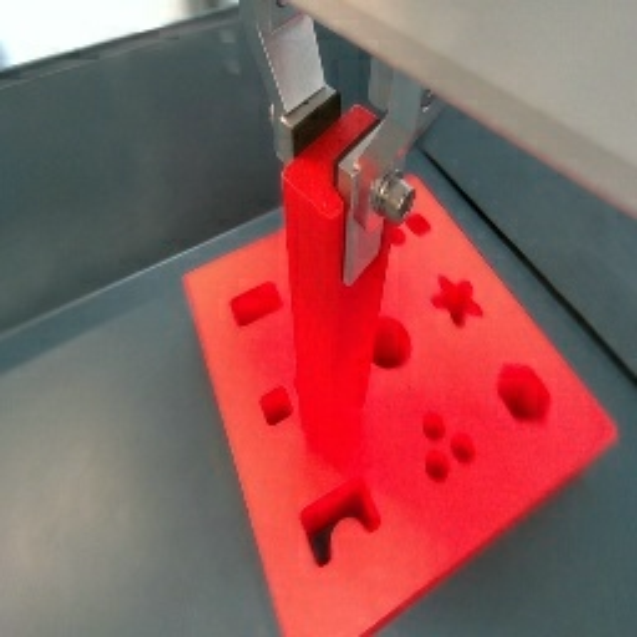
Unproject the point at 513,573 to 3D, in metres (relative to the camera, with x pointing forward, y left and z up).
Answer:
(0.251, -0.132, -0.125)

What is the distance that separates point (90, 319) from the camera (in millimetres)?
355

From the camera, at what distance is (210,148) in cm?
36.8

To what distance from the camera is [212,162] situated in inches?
14.75

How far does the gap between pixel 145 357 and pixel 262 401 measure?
13.5cm

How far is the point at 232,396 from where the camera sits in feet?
0.849

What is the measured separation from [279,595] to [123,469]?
0.496 feet

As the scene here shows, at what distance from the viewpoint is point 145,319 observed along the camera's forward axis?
354mm

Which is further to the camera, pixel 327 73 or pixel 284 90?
pixel 327 73

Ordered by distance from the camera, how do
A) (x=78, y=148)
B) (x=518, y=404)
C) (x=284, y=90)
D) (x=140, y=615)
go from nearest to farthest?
(x=284, y=90), (x=140, y=615), (x=518, y=404), (x=78, y=148)

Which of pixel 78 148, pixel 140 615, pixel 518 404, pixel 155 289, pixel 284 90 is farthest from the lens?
pixel 155 289

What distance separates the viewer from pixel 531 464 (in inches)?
9.27

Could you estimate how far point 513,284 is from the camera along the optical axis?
1.214ft

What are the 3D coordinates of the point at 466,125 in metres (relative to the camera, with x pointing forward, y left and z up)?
(0.423, -0.170, 0.158)

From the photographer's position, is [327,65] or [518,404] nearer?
[518,404]

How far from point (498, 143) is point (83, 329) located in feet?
1.398

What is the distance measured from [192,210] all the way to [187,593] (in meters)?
0.255

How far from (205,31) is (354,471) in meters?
0.297

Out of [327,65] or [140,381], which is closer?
[140,381]

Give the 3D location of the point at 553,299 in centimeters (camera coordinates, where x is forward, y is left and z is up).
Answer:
(36.0, -22.7, 1.3)

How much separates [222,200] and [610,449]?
0.371 m

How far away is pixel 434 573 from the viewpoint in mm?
207

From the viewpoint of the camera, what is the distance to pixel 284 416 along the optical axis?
276 millimetres
